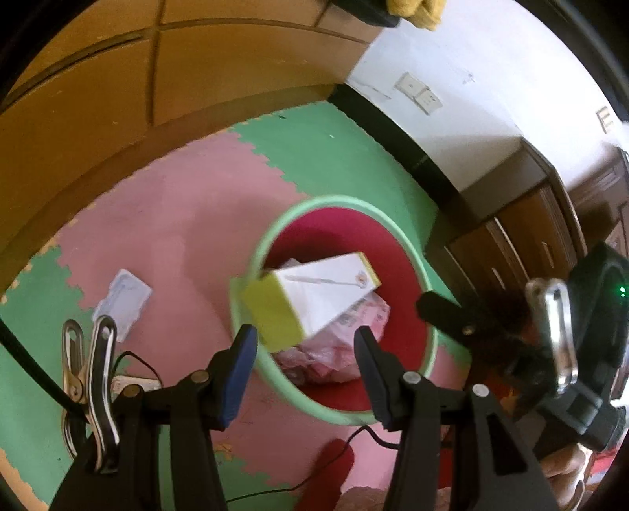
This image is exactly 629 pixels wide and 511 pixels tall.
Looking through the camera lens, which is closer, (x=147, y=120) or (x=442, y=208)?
(x=147, y=120)

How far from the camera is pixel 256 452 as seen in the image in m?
0.346

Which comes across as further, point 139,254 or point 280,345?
point 139,254

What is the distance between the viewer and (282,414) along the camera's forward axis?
0.395m

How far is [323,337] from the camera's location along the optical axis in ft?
0.850

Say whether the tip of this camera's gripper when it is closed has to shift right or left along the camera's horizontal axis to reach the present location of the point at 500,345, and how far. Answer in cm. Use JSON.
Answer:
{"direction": "right", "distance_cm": 10.4}

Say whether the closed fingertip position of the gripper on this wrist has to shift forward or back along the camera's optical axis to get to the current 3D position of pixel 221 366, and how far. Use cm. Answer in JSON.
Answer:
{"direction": "back", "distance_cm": 4.2}

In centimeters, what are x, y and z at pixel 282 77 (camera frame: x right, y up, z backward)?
(-6.0, 52.2, -51.0)

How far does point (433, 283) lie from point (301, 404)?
0.680 meters

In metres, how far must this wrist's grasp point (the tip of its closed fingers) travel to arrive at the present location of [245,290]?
0.086

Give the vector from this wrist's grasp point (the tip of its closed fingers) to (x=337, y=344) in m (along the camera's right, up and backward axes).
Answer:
(0.037, -0.054, -0.134)

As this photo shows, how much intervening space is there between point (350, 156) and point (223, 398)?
0.842 meters

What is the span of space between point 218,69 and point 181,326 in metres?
0.504

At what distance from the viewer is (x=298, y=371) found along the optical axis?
1.123 ft

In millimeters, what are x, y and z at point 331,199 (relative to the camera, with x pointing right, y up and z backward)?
(30, 75, -260)

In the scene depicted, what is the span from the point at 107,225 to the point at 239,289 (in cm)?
40.5

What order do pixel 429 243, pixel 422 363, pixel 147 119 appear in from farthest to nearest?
pixel 429 243, pixel 147 119, pixel 422 363

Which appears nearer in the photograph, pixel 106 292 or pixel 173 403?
pixel 173 403

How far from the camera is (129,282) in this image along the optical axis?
34.8cm

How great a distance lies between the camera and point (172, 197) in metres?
0.456

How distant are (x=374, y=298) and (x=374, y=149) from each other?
2.577 feet

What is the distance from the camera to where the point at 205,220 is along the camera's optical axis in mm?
472

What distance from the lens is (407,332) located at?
0.310 meters

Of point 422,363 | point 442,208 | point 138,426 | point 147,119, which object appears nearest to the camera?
point 138,426

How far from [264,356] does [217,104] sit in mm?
579

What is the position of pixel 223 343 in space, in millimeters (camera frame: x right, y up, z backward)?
(-147, -138, -402)

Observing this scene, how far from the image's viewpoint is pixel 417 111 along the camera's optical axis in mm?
717
